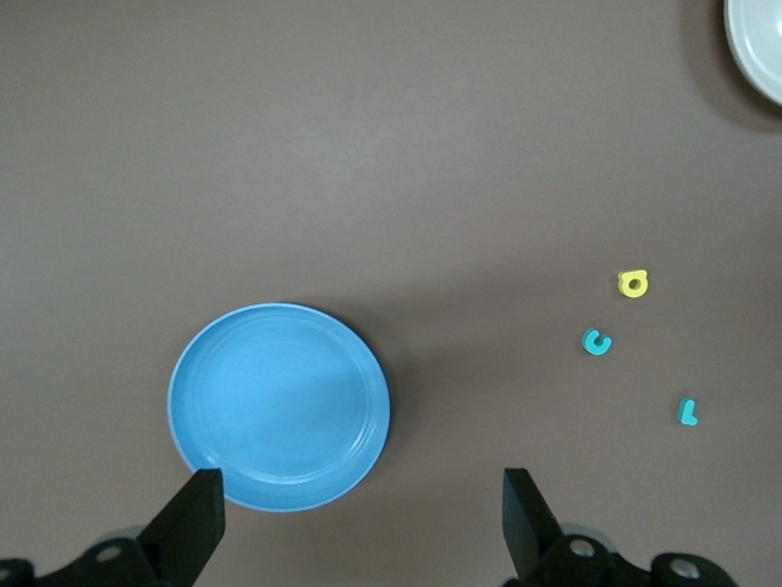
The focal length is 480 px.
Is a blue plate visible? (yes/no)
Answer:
Yes.
